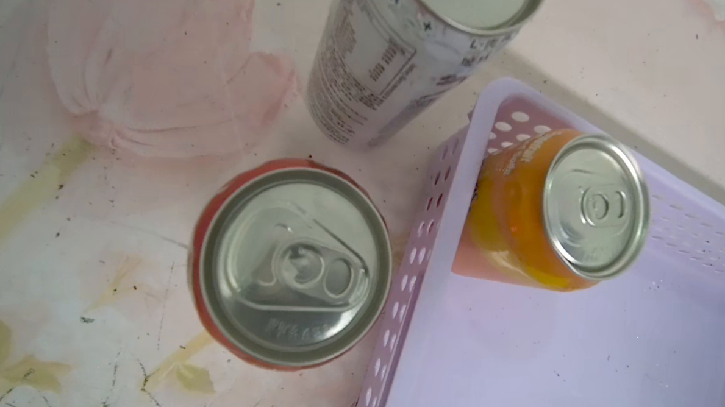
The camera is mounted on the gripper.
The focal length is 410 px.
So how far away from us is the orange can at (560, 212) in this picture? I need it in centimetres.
15.7 cm
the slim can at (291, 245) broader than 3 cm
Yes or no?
yes
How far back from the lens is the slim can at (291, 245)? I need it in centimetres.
12.2 cm
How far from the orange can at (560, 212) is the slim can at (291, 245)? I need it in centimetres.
9.8 cm
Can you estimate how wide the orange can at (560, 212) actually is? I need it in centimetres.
7.4 cm
